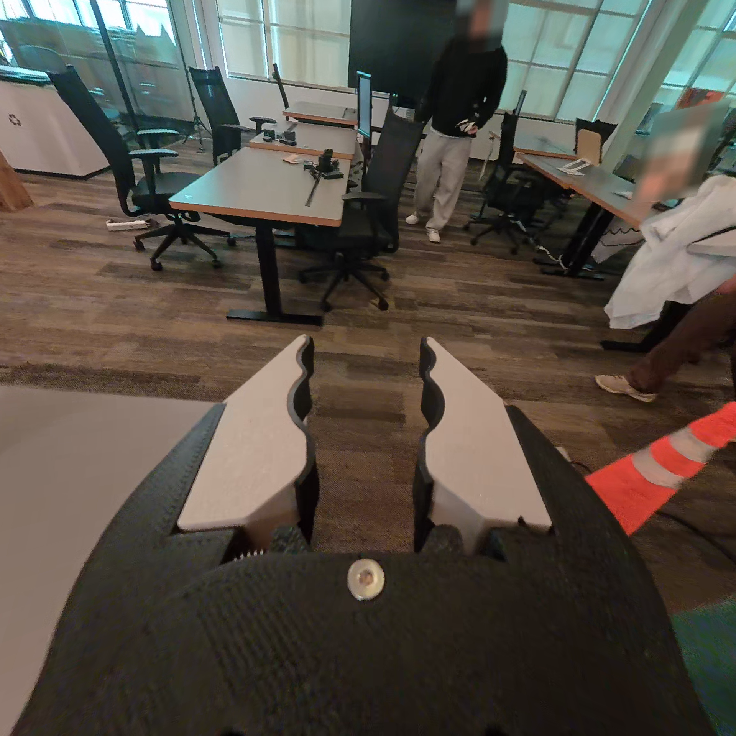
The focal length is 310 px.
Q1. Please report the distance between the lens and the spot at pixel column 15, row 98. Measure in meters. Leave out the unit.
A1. 2.78

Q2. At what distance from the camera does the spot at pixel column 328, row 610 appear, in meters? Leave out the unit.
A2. 0.05

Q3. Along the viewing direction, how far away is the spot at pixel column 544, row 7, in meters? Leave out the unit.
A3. 4.51

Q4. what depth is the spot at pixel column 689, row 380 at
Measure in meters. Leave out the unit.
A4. 1.88

